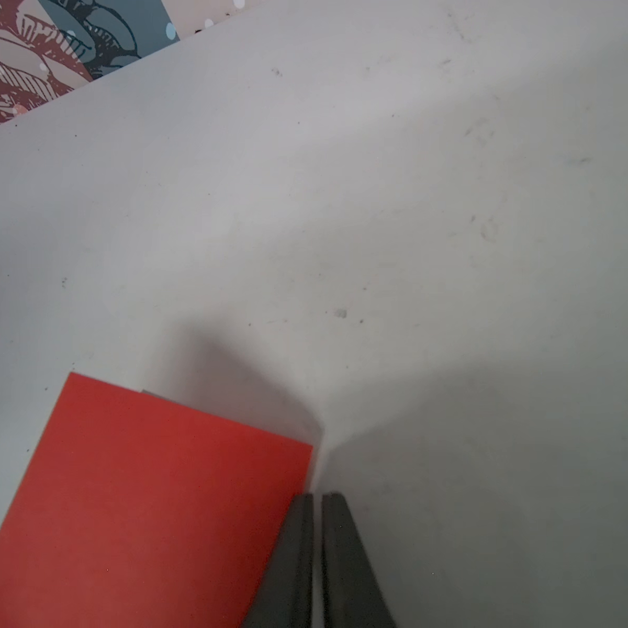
The red paper @ column 135, row 539 sits 4.5 cm from the gripper's fingertips.
